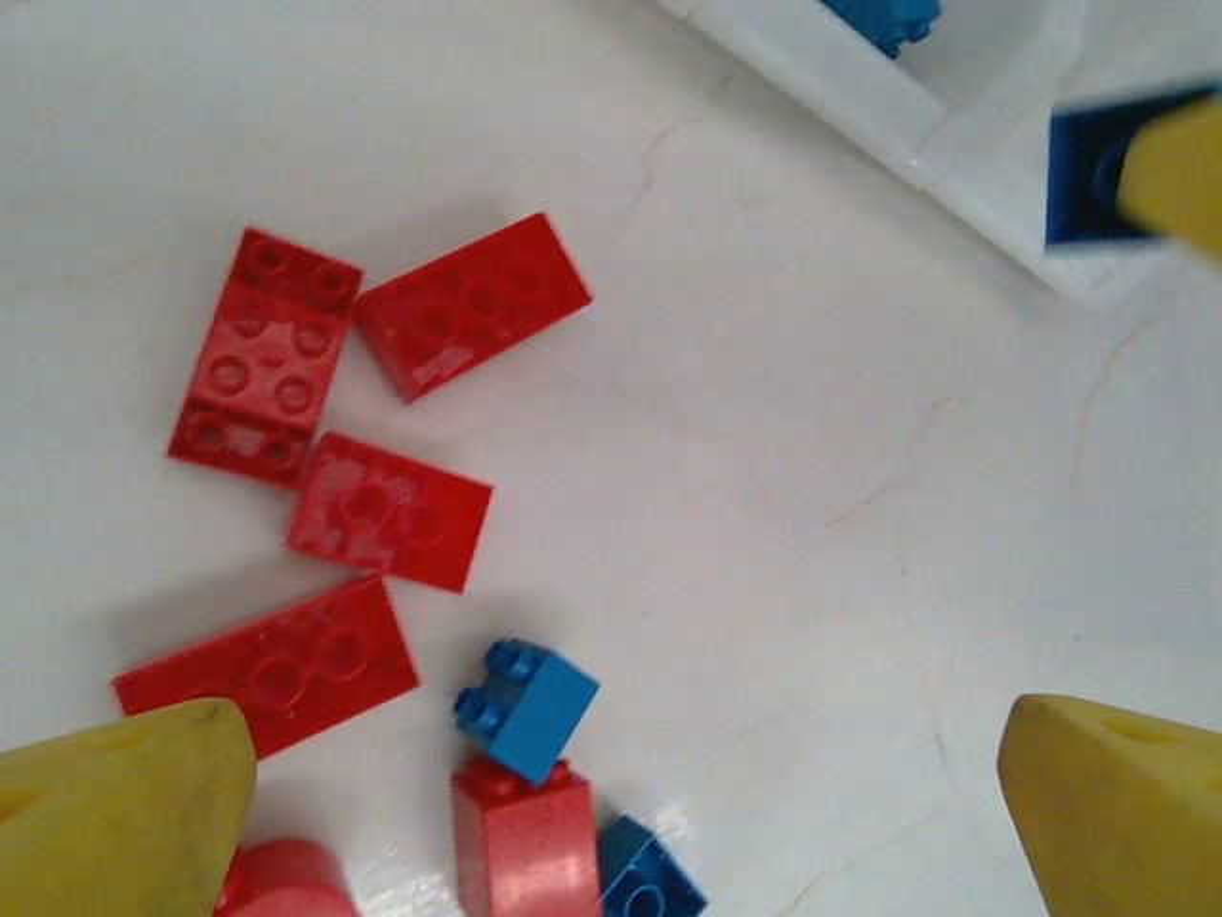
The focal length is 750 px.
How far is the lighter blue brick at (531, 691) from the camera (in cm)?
19.0
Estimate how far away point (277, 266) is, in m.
0.195
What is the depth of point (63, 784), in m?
0.070
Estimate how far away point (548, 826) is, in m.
0.201
